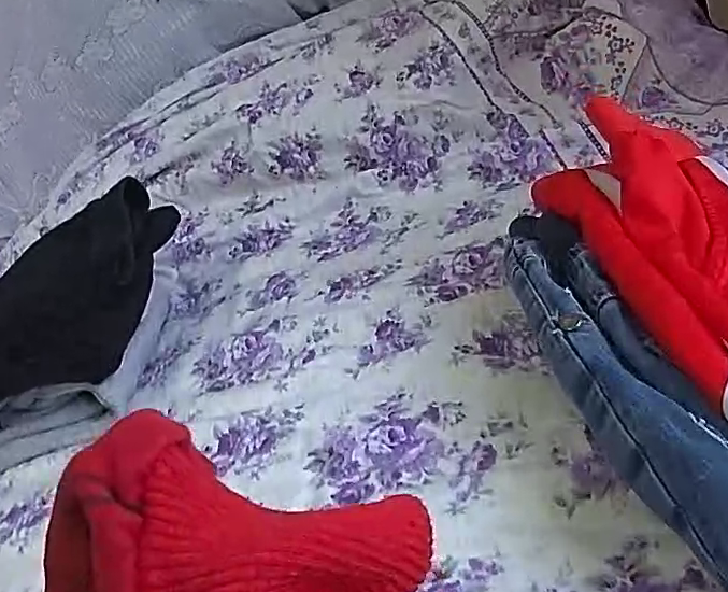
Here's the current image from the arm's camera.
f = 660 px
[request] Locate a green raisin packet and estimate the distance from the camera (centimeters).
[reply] I'd need a view that shows the green raisin packet, and this one doesn't.
